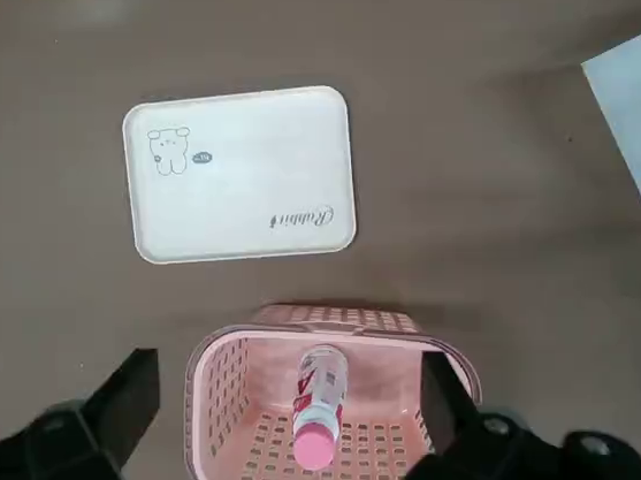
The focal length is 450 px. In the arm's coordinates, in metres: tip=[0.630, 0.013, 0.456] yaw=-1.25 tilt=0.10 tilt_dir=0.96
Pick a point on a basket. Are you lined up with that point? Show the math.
Basket: pixel (223, 413)
Spot straight below the gripper: (336, 234)
Offset right in the picture ≈ -0.133 m
Offset up in the picture ≈ -0.209 m
Picture right, in the arm's axes = (cos(yaw), sin(yaw)) = (cos(-1.25), sin(-1.25)) = (0.315, -0.949)
Picture up, in the arm's axes = (-sin(yaw), cos(yaw)) = (0.949, 0.315)
Move = offset right * picture right + offset up * picture up = -0.133 * (0.315, -0.949) + (-0.209) * (0.949, 0.315) = (-0.240, 0.060) m
Target = tip + move = (0.630, 0.013) + (-0.240, 0.060) = (0.390, 0.073) m
Distance to move = sqrt((-0.240)^2 + 0.060^2) = 0.247 m
Lined up (within 0.02 m)? 0.247 >= 0.02, so no
